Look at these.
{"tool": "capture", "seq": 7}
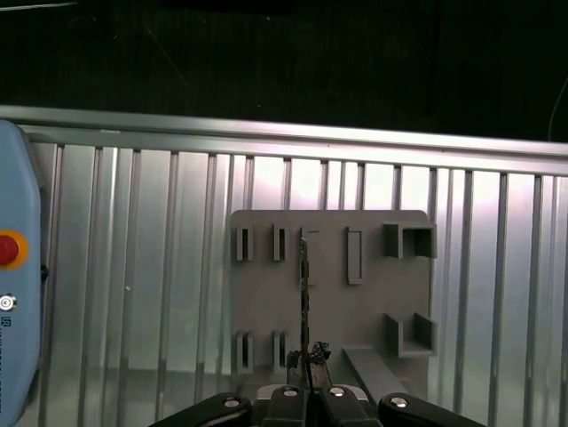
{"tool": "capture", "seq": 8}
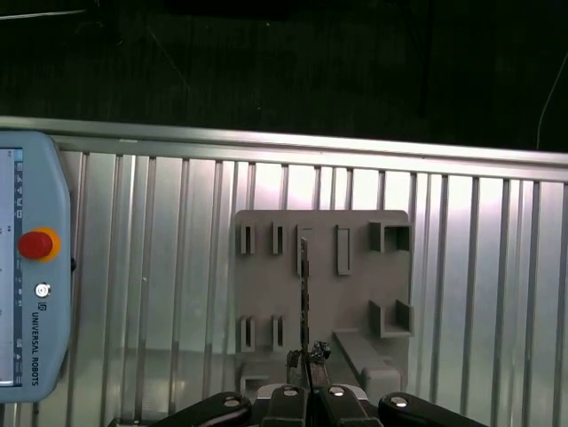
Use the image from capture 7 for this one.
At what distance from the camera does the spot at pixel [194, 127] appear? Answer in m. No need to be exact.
Close to 0.37 meters.

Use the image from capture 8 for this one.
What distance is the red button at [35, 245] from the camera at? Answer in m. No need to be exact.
That's 0.36 meters.

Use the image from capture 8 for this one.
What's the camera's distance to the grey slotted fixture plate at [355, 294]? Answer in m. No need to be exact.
Roughly 0.42 meters from the viewpoint.

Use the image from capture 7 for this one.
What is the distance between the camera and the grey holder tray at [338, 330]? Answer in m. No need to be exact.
Its depth is about 0.37 meters.

